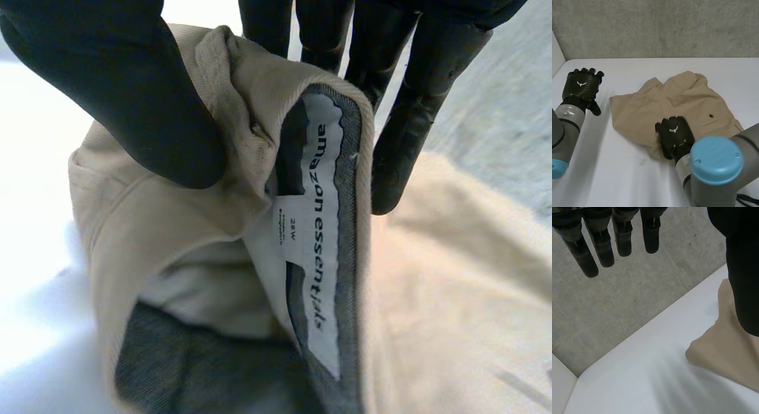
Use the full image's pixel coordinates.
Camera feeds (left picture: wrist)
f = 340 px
Find the distance between pixel (536,147) and the camera.
578 millimeters or so.
what depth is pixel (435,124) at
Maybe 664 millimeters.
Can you tell if pixel (490,85) is more than 1000 millimeters away from the camera? Answer yes or no.
no
Check: pixel (524,20) nearer than 350 millimeters to camera? Answer yes or no.
no
Need depth of pixel (550,109) from the camera.
Pixel (550,109) sits about 562 millimeters away.
How far is pixel (550,104) from me, looking through this camera?
It's about 561 millimeters away.
Could you estimate how far pixel (506,170) is from the camera?
I'd say 607 millimeters.
